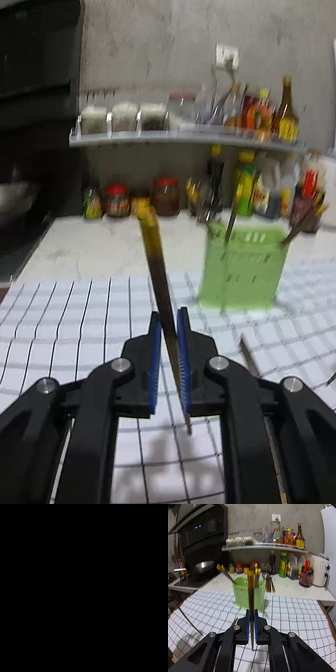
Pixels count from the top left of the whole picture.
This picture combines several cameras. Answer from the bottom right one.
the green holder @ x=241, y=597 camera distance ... 35.7 cm.
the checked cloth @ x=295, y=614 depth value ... 32.7 cm.
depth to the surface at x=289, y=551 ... 64.7 cm.
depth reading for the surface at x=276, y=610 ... 36.3 cm.
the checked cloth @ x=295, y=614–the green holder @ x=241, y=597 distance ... 27.6 cm.
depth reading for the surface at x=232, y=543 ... 66.9 cm.
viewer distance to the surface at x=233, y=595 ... 49.0 cm.
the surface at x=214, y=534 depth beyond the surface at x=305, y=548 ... 14.2 cm.
